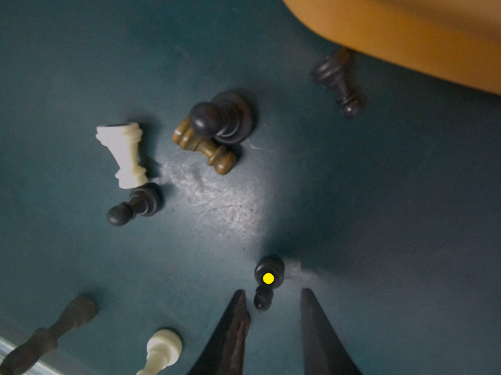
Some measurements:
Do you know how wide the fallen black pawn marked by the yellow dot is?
about 1.3 centimeters
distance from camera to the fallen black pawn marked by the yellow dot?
about 10.8 centimeters
